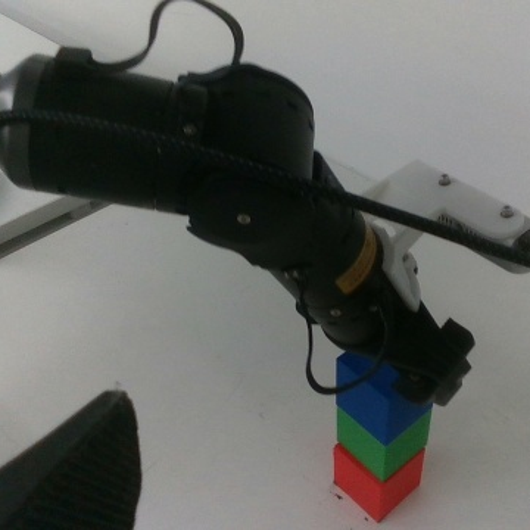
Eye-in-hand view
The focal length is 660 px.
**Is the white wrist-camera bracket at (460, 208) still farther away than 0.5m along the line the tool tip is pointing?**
no

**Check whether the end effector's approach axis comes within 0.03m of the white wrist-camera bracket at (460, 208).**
no

